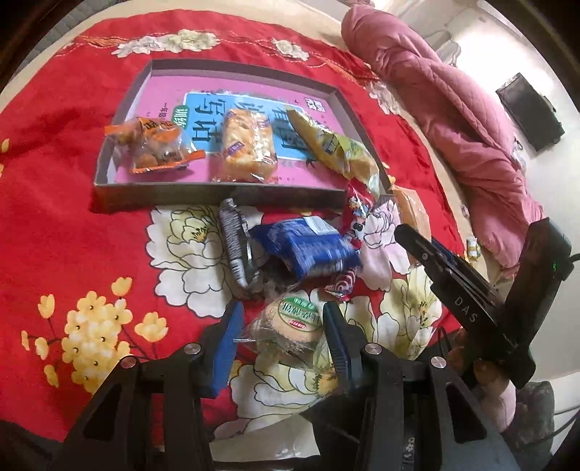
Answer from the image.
How far is the striped packet located at x=235, y=246 from where the picture was taken?
0.159 m.

Is the green label located at x=290, y=322 in excess of 0.3 m from the lens?
No.

What's the depth of the blue packet located at x=307, y=249 in this frame?
0.158 m.

Checking: how far is the orange packet located at x=153, y=146 from my camera right now?
0.136 m.

whether the shallow grey box located at x=218, y=189 is farther from the viewer than the yellow packet located at x=334, y=148
No.

depth from camera for the golden pastry packet located at x=245, y=145
0.177 m.

Which of these two is further from the camera: the spot at pixel x=169, y=94, the spot at pixel x=324, y=57?
The spot at pixel x=324, y=57.

What's nearer the camera in this picture, the red packet located at x=357, y=206 or the spot at pixel x=454, y=297?
The spot at pixel x=454, y=297.

